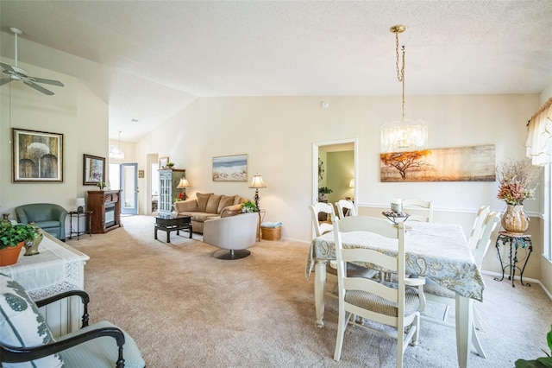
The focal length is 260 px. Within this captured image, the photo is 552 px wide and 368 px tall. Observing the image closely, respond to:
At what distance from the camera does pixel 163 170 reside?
8008 millimetres

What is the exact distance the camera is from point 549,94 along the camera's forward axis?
2855 millimetres

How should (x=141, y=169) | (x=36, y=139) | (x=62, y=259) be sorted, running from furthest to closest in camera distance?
(x=141, y=169) → (x=36, y=139) → (x=62, y=259)

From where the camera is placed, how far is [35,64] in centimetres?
478

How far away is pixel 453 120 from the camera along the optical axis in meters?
3.68

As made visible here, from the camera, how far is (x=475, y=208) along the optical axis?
11.7 ft

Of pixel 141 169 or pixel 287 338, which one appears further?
pixel 141 169

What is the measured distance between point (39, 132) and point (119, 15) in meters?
3.58

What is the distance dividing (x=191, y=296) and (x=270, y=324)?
1015 mm

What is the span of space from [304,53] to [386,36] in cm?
97

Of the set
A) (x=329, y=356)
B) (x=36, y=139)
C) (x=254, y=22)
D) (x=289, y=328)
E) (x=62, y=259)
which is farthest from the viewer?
(x=36, y=139)

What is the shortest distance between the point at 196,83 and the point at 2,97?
10.9ft

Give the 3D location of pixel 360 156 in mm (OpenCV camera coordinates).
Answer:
(1474, -476, 4473)

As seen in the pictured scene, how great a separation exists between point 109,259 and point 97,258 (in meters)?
0.23

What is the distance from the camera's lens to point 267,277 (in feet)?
10.8

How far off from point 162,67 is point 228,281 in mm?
3855

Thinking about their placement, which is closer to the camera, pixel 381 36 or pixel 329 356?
pixel 329 356

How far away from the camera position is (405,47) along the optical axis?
2.50 metres

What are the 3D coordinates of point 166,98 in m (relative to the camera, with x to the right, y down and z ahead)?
(-2.92, -2.28, 6.77)

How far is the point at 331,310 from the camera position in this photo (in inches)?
97.3

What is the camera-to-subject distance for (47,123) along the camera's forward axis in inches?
200

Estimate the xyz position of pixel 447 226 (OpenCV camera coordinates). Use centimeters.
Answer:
(176, 44, 262)

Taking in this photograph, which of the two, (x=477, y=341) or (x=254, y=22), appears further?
(x=254, y=22)
